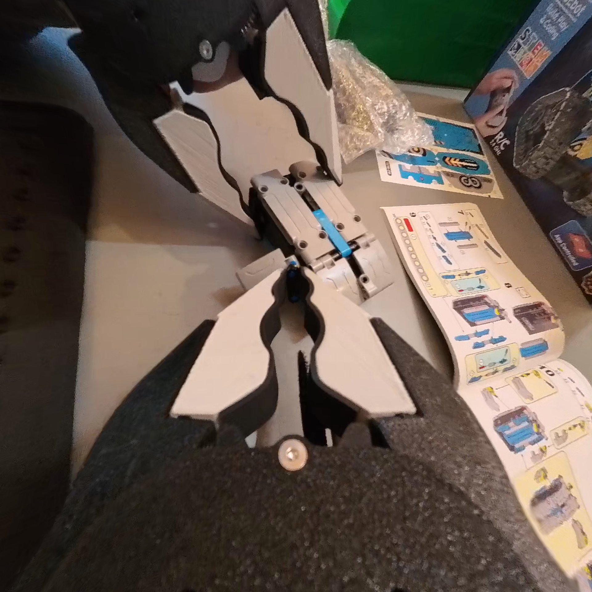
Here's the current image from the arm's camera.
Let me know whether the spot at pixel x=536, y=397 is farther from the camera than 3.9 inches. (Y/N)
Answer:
Y
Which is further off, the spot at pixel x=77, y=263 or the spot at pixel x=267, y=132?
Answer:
The spot at pixel x=267, y=132 is further.
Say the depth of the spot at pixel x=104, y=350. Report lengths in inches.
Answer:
Its depth is about 6.2 inches.
